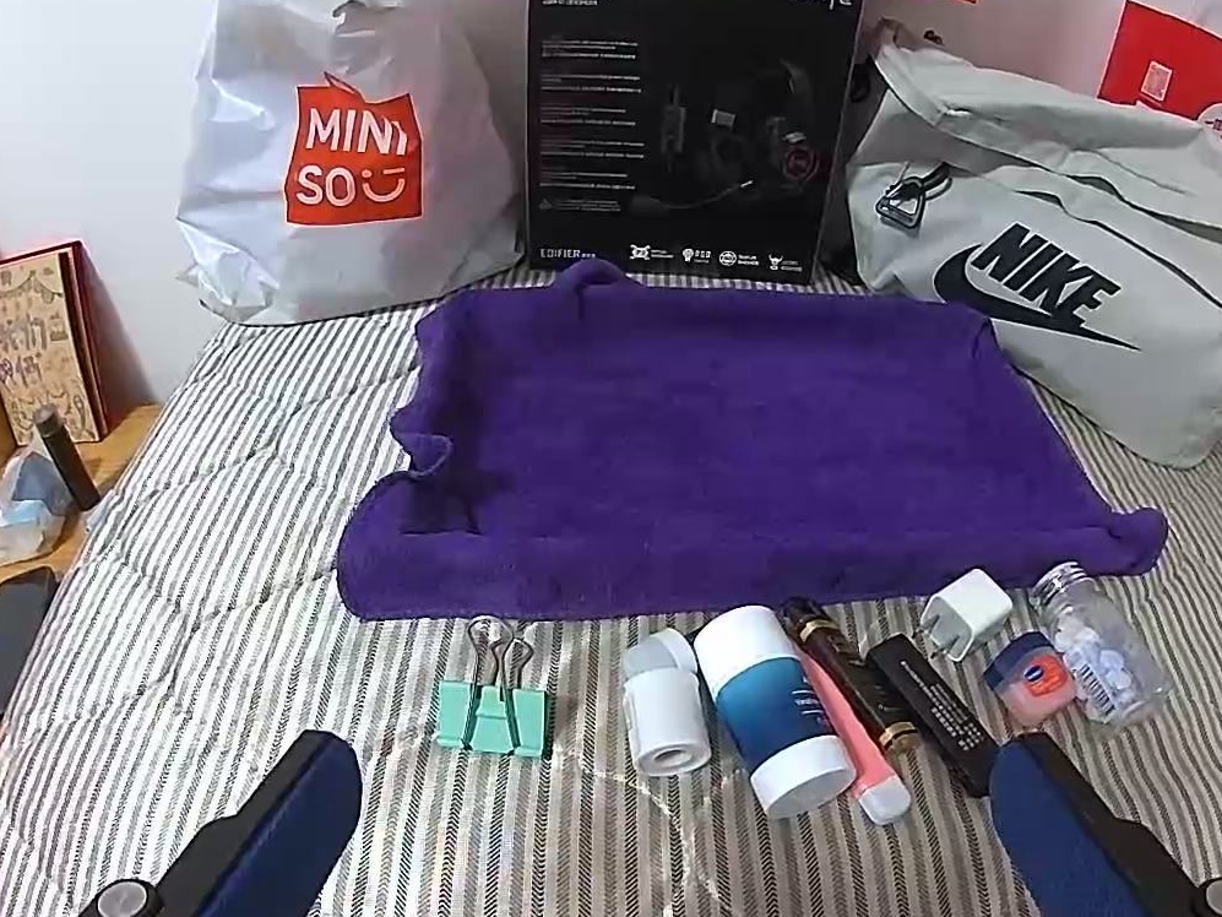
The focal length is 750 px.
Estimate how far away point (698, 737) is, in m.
0.259
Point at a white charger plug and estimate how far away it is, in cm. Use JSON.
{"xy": [963, 612], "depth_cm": 30.3}
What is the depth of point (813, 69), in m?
0.417
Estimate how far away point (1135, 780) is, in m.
0.271
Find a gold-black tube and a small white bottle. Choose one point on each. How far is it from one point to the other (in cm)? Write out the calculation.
Gold-black tube: at (841, 672), depth ≈ 28.9 cm
Small white bottle: at (666, 719), depth ≈ 26.0 cm
Difference across the image ≈ 7.0 cm
Depth difference = 28.9 − 26.0 = 2.9 cm
Distance = √(difference across the image² + depth difference²) = √(7.0² + 2.9²) = 7.6 cm
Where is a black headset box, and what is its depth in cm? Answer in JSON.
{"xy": [689, 118], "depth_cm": 44.2}
